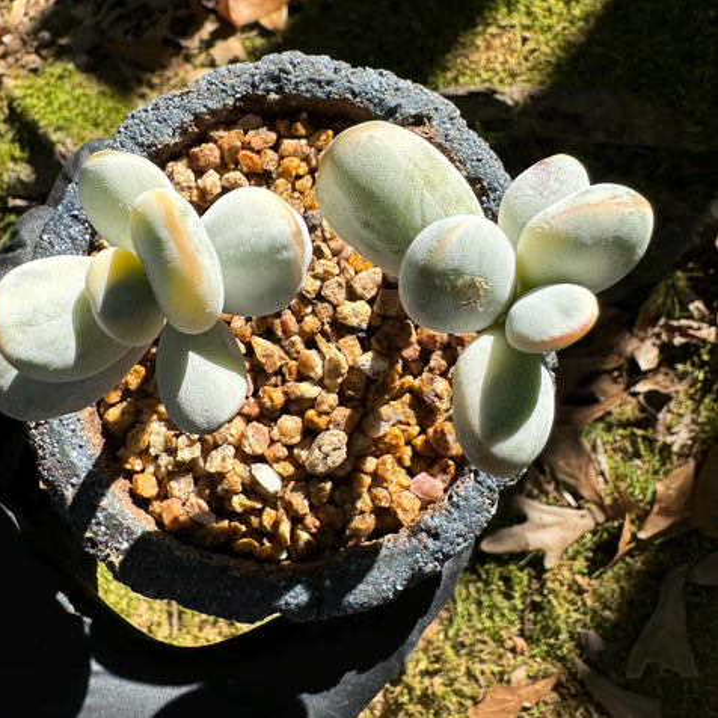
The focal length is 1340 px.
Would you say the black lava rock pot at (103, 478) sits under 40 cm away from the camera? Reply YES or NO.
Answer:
YES
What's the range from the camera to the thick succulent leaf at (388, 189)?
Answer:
20.6 cm
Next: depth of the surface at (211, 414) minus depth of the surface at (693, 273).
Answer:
-15.5 cm
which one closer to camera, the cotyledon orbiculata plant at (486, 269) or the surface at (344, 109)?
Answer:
the cotyledon orbiculata plant at (486, 269)
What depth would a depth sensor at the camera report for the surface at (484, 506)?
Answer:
25.0 cm
